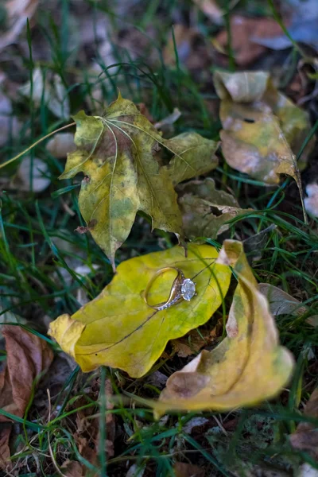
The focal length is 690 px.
[request] How much distance separates the camera from the engagement ring @ (176, 290)?
[reply] 12.3 inches
[request] How much distance separates the camera from the brown leaf fragment @ (260, 127)?
[reply] 14.0 inches
[request] How much distance separates the camera from the fallen leaf @ (133, 319)?
[reply] 12.2 inches
[request] How much distance separates the camera from the spot at (240, 160)?
[reply] 13.8 inches
[request] How much distance separates the camera from the spot at (137, 332)?
[reply] 12.1 inches
[request] How much distance separates the camera from the spot at (254, 13)?
[reply] 17.5 inches
